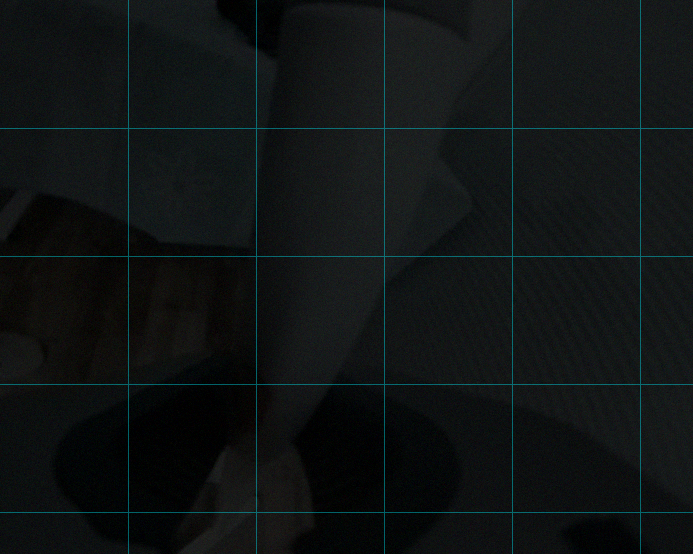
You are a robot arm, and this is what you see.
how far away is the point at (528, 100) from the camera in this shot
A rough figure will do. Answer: 614 millimeters
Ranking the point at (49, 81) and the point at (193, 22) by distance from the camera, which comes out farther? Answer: the point at (193, 22)
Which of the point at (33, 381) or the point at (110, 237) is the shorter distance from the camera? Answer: the point at (33, 381)
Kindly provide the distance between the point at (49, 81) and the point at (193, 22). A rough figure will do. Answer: 269 millimeters
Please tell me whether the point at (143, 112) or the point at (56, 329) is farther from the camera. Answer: the point at (56, 329)
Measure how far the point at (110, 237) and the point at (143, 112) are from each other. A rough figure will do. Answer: 651 millimeters
